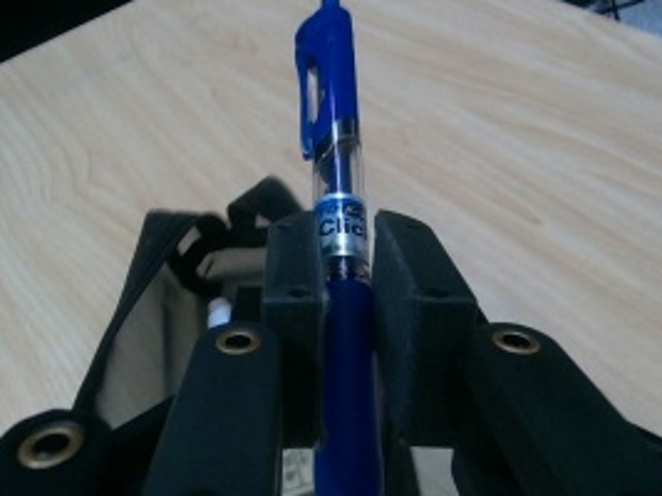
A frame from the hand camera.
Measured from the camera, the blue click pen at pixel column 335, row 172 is 12 centimeters away.
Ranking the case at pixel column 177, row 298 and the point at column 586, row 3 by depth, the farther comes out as the point at column 586, row 3.
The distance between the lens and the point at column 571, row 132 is 33 centimeters.
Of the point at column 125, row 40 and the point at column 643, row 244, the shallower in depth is the point at column 643, row 244.
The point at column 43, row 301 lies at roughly 28 centimeters from the camera.
